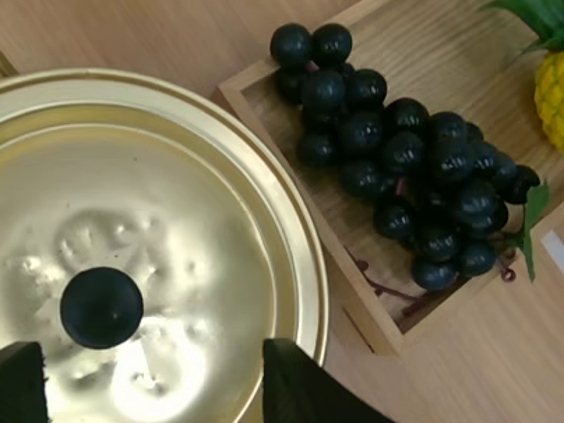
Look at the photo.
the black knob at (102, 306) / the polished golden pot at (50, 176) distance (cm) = 5
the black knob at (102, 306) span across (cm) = 3
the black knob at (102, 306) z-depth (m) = 0.18
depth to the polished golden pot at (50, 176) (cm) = 19
